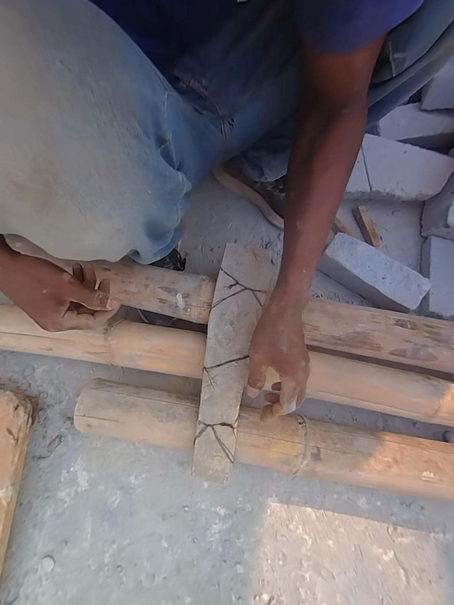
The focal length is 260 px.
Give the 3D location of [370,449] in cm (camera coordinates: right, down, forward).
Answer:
(22.2, 22.7, 39.8)

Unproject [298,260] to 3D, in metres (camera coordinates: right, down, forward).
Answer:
(0.091, -0.053, 0.327)

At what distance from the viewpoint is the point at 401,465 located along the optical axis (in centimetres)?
39.0

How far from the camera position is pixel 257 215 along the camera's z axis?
2.036 ft

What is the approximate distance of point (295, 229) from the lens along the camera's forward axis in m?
0.329

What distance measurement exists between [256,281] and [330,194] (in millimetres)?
166

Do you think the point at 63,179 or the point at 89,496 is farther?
the point at 89,496

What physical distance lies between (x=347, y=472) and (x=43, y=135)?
0.498 meters

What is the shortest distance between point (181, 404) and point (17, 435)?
10.91 inches

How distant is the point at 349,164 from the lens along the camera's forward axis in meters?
0.308

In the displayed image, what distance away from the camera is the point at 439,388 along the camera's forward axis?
16.38 inches

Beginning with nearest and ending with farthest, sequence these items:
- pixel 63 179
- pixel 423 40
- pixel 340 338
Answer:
pixel 63 179 → pixel 423 40 → pixel 340 338

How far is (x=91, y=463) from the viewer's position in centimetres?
51.1

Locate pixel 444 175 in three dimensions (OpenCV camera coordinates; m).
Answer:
(0.445, -0.260, 0.528)

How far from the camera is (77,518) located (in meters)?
0.485

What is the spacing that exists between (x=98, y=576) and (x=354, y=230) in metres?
0.847

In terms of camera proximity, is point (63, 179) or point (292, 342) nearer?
point (63, 179)

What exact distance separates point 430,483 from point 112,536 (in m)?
0.548

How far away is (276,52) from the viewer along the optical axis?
29.1 centimetres

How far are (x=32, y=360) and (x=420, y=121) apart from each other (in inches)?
38.96

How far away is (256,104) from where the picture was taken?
0.351 m

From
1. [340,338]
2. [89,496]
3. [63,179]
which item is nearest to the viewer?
[63,179]

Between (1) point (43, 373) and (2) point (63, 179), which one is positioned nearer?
(2) point (63, 179)
